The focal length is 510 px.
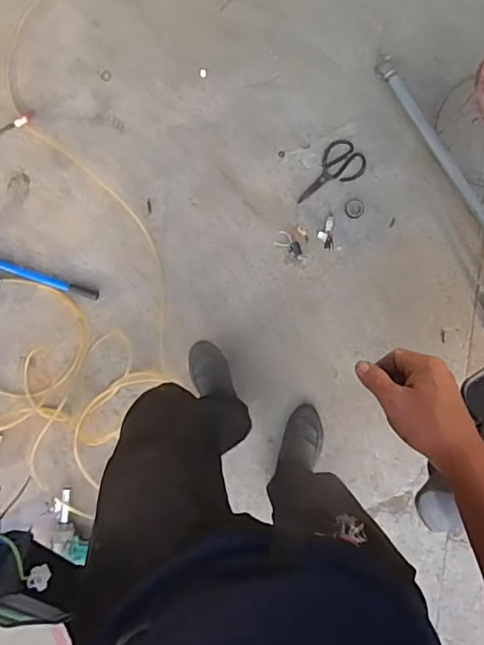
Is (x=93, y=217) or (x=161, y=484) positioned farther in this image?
(x=93, y=217)

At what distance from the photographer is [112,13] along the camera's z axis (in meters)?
1.37

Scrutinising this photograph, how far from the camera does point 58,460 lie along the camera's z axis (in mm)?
1404

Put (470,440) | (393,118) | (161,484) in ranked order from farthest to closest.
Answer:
(393,118) → (161,484) → (470,440)

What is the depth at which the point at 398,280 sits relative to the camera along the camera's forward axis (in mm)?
1307

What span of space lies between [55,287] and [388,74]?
1.04m

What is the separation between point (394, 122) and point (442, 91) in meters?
0.16

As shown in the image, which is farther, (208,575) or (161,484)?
(161,484)

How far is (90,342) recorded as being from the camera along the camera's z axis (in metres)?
1.37

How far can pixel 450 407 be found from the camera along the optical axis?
44.7 cm

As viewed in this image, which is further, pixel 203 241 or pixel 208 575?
pixel 203 241

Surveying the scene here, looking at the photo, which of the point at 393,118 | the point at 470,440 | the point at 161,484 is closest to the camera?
the point at 470,440

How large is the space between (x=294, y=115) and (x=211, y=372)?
0.71 metres

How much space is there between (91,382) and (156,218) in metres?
0.45

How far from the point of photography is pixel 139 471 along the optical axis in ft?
2.35

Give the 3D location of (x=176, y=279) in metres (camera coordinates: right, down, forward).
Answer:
(-0.167, -0.116, 1.354)

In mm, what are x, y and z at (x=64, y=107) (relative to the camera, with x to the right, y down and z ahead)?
(-470, -580, 1379)

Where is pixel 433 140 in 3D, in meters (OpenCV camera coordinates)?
(0.509, -0.485, 1.276)

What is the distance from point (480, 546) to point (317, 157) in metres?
1.10

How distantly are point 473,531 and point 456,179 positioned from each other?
3.559 feet

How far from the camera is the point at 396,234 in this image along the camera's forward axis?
131.0cm

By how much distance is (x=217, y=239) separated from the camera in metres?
1.34

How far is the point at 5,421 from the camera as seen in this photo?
1.36m
